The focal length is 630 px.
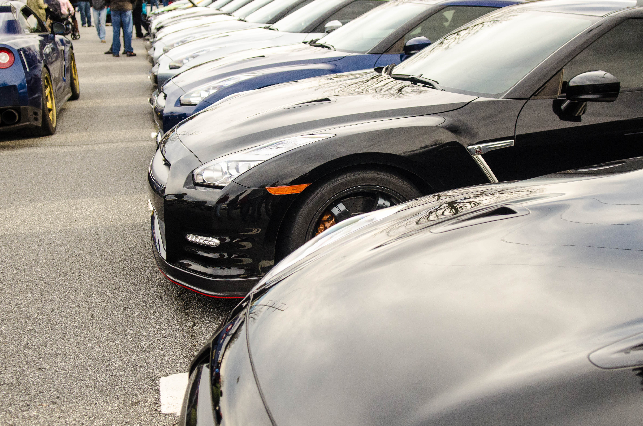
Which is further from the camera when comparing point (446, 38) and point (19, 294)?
point (446, 38)

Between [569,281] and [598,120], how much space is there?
6.75ft

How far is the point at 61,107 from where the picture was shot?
8019 millimetres

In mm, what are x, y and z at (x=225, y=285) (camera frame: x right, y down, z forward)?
(-445, 338, 2934)

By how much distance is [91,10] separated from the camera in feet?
65.8

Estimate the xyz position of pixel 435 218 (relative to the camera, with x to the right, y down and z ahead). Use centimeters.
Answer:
(37, 2, 200)

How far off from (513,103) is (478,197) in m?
1.23

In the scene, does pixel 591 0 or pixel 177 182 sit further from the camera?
pixel 591 0

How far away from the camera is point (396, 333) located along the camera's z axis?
1405mm

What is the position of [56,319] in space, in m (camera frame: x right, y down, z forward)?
(-1.31, 0.53, 3.15)

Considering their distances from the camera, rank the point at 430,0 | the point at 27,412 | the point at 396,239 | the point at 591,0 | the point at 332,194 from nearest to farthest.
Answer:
1. the point at 396,239
2. the point at 27,412
3. the point at 332,194
4. the point at 591,0
5. the point at 430,0

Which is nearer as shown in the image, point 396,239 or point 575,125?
point 396,239

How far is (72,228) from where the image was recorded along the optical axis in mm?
4378

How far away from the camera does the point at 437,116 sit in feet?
10.3

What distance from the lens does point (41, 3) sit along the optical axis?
13383 mm

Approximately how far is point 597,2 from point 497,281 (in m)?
2.90

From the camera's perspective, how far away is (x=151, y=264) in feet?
12.4

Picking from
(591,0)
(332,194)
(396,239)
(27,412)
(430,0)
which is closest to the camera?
(396,239)

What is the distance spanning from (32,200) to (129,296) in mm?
2144

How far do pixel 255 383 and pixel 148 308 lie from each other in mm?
1946

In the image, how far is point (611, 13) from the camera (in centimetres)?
339

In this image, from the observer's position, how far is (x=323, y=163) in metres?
2.91

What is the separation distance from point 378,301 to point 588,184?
3.07 ft
